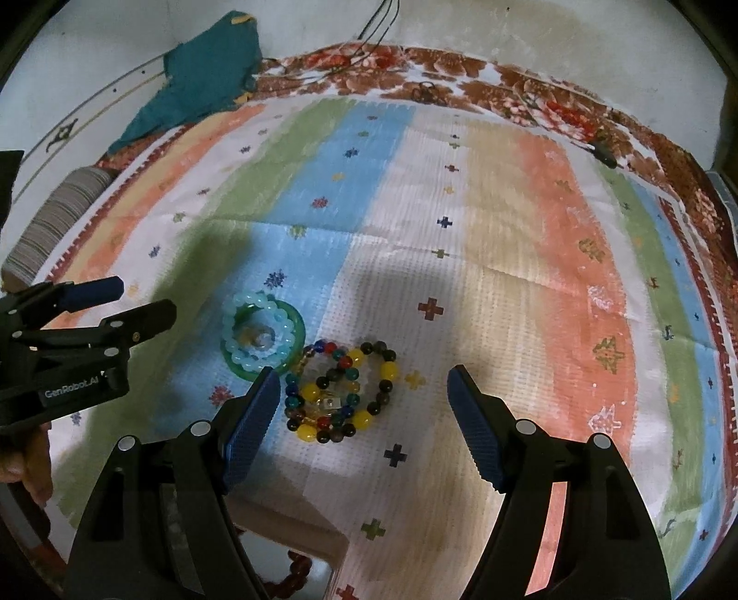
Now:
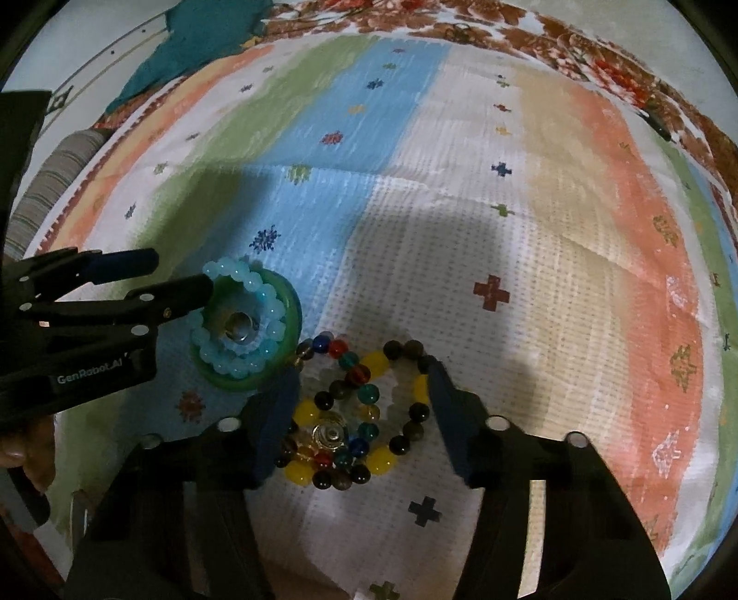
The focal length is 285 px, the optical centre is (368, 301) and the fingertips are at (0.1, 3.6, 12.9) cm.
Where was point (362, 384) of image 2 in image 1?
[348, 368]
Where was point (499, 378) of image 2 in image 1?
[437, 363]
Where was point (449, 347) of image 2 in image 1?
[404, 345]
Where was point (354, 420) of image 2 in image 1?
[343, 395]
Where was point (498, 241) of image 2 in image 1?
[436, 275]
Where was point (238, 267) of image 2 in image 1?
[259, 298]
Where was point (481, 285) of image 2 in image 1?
[423, 304]
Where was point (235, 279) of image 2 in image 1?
[258, 306]
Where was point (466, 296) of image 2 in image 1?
[413, 311]
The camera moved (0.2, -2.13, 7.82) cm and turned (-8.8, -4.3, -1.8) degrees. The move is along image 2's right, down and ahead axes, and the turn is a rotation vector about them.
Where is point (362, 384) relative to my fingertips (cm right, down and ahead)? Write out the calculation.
In image 1: (348, 368)
Lens distortion: small
With the camera's turn undone = (348, 368) rotated by (8.8, 4.3, 1.8) degrees = (368, 323)
Parallax in y = 323 - 384 = -61 px
Pixels from centre = 323 - 301 = 22 px
Depth = (focal length * move down - pixels from centre * move ahead) / parallax = (285 * (-2.13) - 22 * 7.82) / (-61) = (-607.05 - 172.04) / (-61) = -779.09 / (-61) = 12.8 cm
Right of the camera = (x - centre x) * depth / focal length = (362 - 368) * 12.8 / 285 = -0.3 cm
Down from the camera = (y - centre y) * depth / focal length = (384 - 301) * 12.8 / 285 = 3.7 cm
Offset = (right, down, depth) - fingertips = (-0.3, 3.7, 12.8) - (0.1, 3.6, 12.9) = (-0.4, 0.1, -0.1) cm
Between the fingers? yes
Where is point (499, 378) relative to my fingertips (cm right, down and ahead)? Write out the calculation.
In image 1: (437, 363)
Lens distortion: too large to triangulate
Depth ~ 12.6 cm
Right of the camera ~ 6.4 cm
Down from the camera ~ 3.8 cm
Offset = (right, down, depth) - fingertips = (6.4, 3.8, 12.6) - (0.1, 3.6, 12.9) = (6.3, 0.2, -0.3) cm
Between the fingers? no
